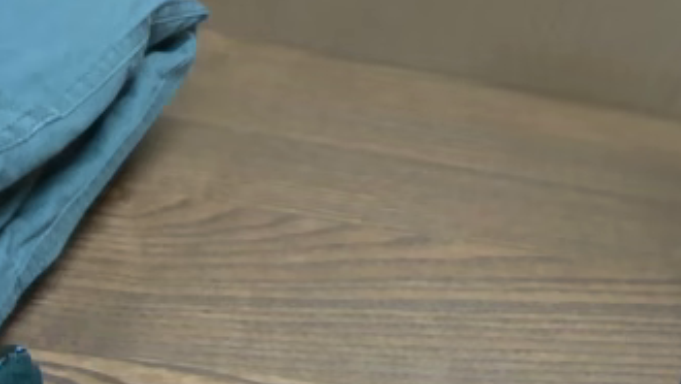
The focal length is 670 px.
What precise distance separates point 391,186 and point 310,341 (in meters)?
0.152

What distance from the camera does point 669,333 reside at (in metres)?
0.380

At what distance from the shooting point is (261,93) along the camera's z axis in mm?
518

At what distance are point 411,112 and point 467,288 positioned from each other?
0.204m

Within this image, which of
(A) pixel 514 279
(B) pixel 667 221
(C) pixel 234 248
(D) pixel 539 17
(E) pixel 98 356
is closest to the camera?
(E) pixel 98 356

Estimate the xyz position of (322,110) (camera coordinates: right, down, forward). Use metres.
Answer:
(-0.013, -0.063, 0.516)

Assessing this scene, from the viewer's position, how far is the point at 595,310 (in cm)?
38.4

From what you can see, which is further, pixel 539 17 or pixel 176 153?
pixel 539 17

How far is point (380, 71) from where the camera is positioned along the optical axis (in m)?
0.597

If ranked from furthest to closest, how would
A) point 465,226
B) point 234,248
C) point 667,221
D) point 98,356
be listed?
point 667,221 > point 465,226 > point 234,248 > point 98,356

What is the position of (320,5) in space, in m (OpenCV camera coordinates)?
(-0.017, -0.165, 0.583)

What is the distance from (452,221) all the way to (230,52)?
0.842 ft

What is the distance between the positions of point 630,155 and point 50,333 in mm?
465

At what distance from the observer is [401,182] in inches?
17.90

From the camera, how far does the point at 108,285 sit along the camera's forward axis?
32.6cm

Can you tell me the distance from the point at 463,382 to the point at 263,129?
9.19 inches

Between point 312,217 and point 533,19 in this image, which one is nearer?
point 312,217

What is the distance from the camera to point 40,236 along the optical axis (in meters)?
0.289

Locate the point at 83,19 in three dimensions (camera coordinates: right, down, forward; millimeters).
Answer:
(-131, -88, 341)

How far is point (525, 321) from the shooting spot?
1.199 ft

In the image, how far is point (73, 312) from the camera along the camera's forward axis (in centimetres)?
30.9

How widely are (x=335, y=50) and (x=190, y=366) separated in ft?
1.238

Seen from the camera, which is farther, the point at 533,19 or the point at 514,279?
the point at 533,19
